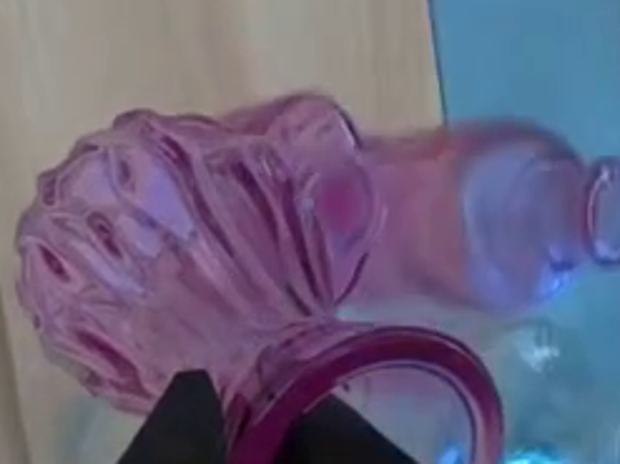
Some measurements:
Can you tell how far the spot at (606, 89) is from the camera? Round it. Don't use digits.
One hundred sixty-five centimetres
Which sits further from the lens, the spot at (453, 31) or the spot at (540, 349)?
The spot at (453, 31)
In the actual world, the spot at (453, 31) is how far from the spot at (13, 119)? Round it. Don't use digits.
One hundred twenty-nine centimetres
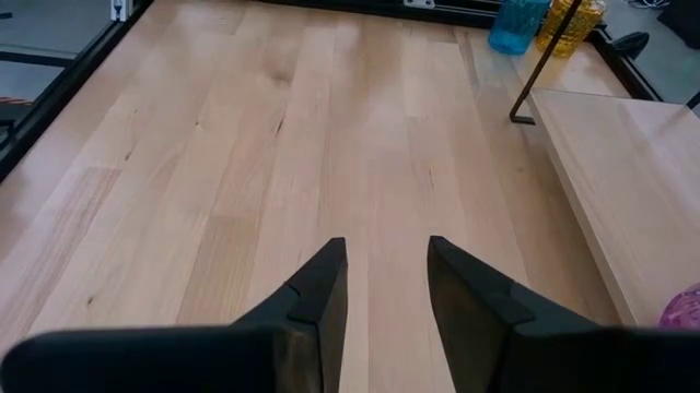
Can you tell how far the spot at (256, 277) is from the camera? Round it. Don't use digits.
Twenty-eight centimetres
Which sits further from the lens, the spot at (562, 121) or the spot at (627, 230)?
The spot at (562, 121)
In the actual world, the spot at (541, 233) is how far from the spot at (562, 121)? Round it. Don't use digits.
Thirteen centimetres
